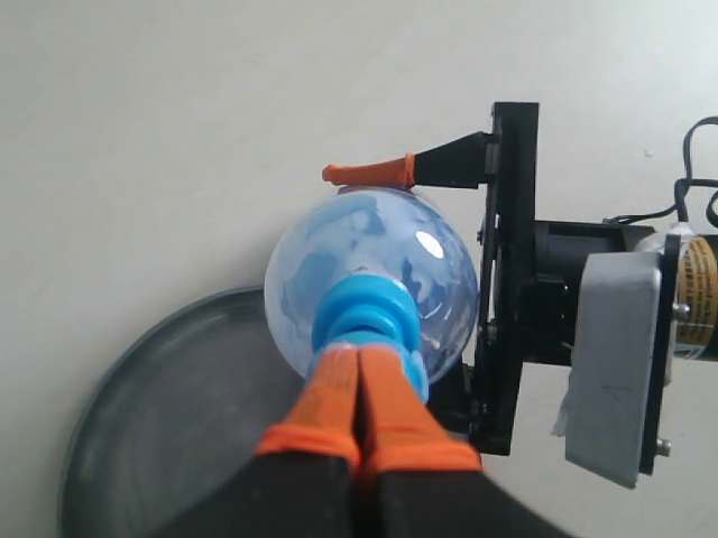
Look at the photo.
Check whether the distance from the camera to the spot at pixel x=396, y=98 is below 70 centimeters.
=> yep
How far from the spot at pixel x=637, y=98 is the spot at pixel x=415, y=91? Tell me briefly.
=> 17.7 centimeters
distance from camera to the spot at pixel x=637, y=98? Tell me briefly.
=> 43.9 centimeters, roughly.
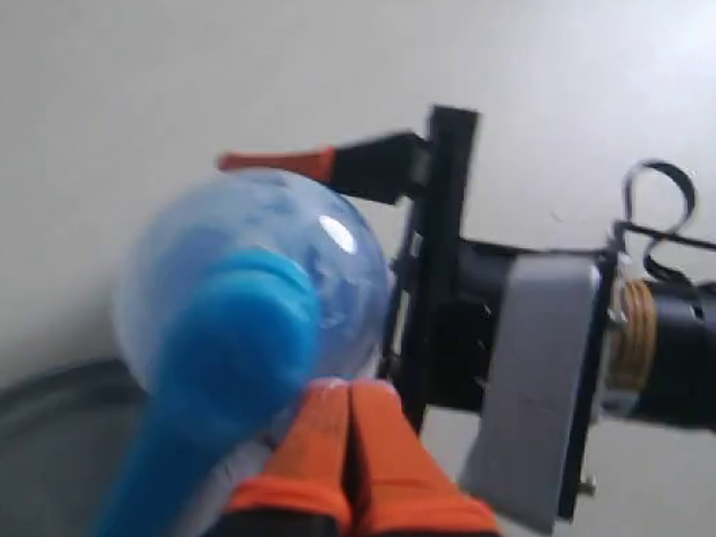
Check whether the distance from the camera to the spot at pixel x=132, y=410 is below 69 centimeters.
=> yep
How far from the spot at pixel x=605, y=496 is the spot at pixel x=125, y=422? Tell me briefly.
=> 27.3 centimeters
distance from camera to the spot at pixel x=631, y=164? Tell me briefly.
=> 46.0 centimeters, roughly.
